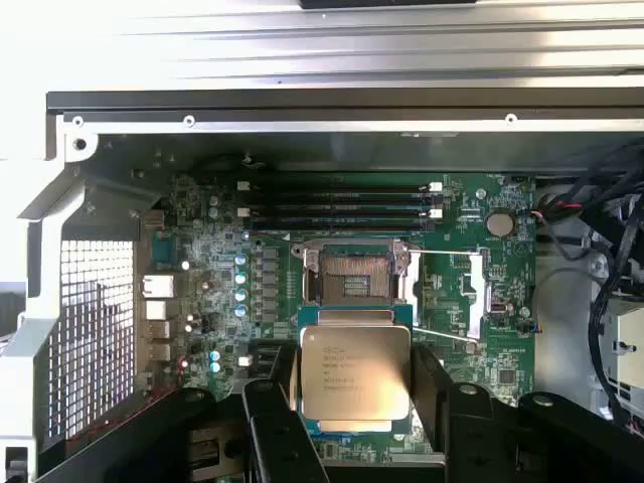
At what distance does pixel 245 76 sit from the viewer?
34.8cm

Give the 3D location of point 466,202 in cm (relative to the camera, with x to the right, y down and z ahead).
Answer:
(11.6, -3.5, 31.5)

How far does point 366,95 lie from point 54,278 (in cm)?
16.8

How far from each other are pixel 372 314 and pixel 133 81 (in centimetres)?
32.6

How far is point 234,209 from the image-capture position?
1.055 feet

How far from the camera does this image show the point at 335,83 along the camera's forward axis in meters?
0.343

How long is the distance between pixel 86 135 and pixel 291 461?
0.165m

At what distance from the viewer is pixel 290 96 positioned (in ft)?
0.543

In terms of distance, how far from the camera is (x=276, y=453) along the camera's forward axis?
77 millimetres

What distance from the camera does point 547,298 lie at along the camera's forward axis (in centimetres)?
32.6

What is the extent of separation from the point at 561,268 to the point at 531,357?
0.256ft

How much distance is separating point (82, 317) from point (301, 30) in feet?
0.933

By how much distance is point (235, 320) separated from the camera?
322mm

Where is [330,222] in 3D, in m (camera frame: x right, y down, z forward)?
(0.007, -0.019, 0.318)

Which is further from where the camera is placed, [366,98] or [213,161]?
[213,161]

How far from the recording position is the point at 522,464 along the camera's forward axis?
0.315 ft

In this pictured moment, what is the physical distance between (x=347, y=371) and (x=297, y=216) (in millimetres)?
192

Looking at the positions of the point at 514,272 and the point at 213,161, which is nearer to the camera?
the point at 213,161

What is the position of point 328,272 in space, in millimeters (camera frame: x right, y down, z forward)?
(6, 21, 313)

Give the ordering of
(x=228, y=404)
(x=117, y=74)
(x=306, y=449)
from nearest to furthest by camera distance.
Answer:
(x=306, y=449) → (x=228, y=404) → (x=117, y=74)

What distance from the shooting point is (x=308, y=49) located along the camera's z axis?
34.4cm

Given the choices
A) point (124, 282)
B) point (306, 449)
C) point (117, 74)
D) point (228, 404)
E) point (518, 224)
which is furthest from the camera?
point (117, 74)

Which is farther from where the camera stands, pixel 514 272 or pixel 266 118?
pixel 514 272
